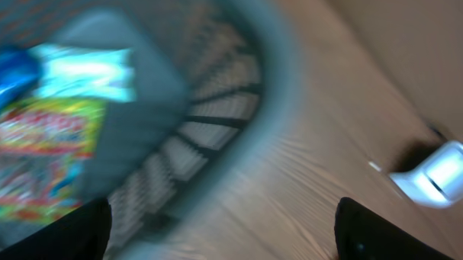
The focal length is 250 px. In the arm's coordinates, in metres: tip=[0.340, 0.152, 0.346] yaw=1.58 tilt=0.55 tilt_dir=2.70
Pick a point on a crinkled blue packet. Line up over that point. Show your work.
Crinkled blue packet: at (11, 76)
Spot straight below the gripper: (167, 149)
Gap right in the picture ≈ -0.204 m
Gap up in the picture ≈ 0.099 m
Picture right, in the arm's axes = (cos(yaw), sin(yaw)) = (cos(1.58), sin(1.58)) = (-0.009, 1.000)
Picture up, in the arm's axes = (-sin(yaw), cos(yaw)) = (-1.000, -0.009)
Move = gap right × picture right + gap up × picture up = -0.204 × (-0.009, 1.000) + 0.099 × (-1.000, -0.009) = (-0.097, -0.205) m
New position = tip + move = (0.340, 0.152) + (-0.097, -0.205) = (0.243, -0.053) m
Length of the move = √((-0.097)² + (-0.205)²) = 0.227 m
Already lined up (within 0.02 m)? 0.227 ≥ 0.02, so no
